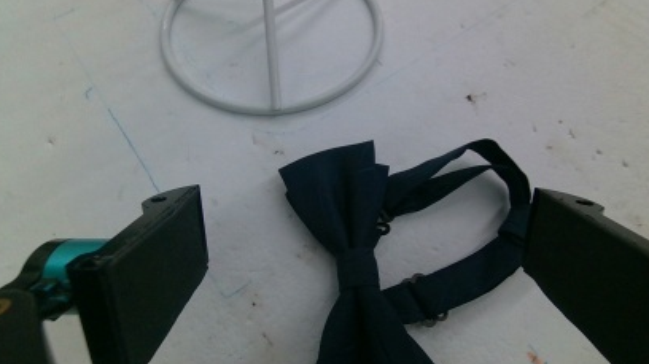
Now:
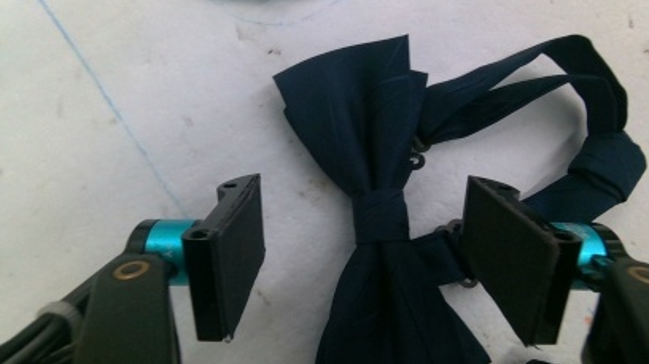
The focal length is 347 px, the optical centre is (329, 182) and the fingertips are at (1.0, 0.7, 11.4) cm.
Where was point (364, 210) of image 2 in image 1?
[344, 264]
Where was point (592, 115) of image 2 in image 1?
[511, 192]
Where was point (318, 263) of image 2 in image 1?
[311, 309]
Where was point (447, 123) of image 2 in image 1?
[405, 200]
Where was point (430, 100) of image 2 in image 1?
[391, 185]
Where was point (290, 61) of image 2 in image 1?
[290, 159]
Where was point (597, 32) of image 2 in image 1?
[511, 135]
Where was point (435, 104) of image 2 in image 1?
[395, 187]
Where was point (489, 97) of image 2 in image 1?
[435, 181]
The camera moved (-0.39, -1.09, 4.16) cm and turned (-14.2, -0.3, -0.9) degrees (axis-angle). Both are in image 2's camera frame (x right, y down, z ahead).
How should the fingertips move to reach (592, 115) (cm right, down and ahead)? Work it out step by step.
In image 1: (511, 192)
Lens distortion: small
Corrected for the turn = (511, 192) rotated by (14.2, 0.3, 0.9) degrees = (518, 108)
Shift in x = 518 - 592 = -74 px
Pixels from centre = 518 - 329 = 189 px
Depth = (focal length * move right - pixels from centre * move ahead) / shift = (347 * (-0.39) - 189 * 4.16) / (-74) = (-135.33 - 786.24) / (-74) = -921.57 / (-74) = 12.5 cm
Right of the camera = (x - centre x) * depth / focal length = (592 - 329) * 12.5 / 347 = 9.5 cm
Down from the camera = (y - centre y) * depth / focal length = (115 - 182) * 12.5 / 347 = -2.4 cm
From the fingertips = (right, down, depth) - fingertips = (9.5, -2.4, 12.5) - (1.0, 0.7, 11.4) = (8.5, -3.1, 1.1) cm
Would the fingertips close on that exact spot? no
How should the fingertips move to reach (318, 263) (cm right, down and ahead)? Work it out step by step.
In image 1: (311, 309)
Lens distortion: small
Corrected for the turn = (311, 309) rotated by (14.2, 0.3, 0.9) degrees = (313, 218)
Shift in y = 218 - 263 = -45 px
Pixels from centre = 218 - 182 = 36 px
Depth = (focal length * move down - pixels from centre * move ahead) / shift = (347 * (-1.09) - 36 * 4.16) / (-45) = (-378.23 - 149.76) / (-45) = -527.99 / (-45) = 11.7 cm
Right of the camera = (x - centre x) * depth / focal length = (318 - 329) * 11.7 / 347 = -0.4 cm
Down from the camera = (y - centre y) * depth / focal length = (263 - 182) * 11.7 / 347 = 2.7 cm
From the fingertips = (right, down, depth) - fingertips = (-0.4, 2.7, 11.7) - (1.0, 0.7, 11.4) = (-1.4, 2.0, 0.3) cm
Would the fingertips close on that exact spot? no
